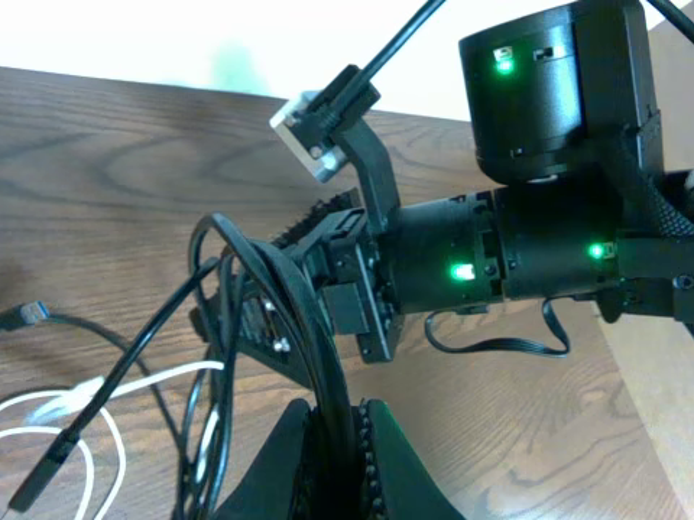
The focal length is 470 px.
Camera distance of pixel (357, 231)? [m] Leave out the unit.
0.211
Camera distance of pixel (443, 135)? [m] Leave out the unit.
0.799
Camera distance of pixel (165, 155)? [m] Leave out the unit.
0.467
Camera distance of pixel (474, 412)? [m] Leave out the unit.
0.597
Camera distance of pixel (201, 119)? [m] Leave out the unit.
0.510
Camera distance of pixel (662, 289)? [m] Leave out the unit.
0.173
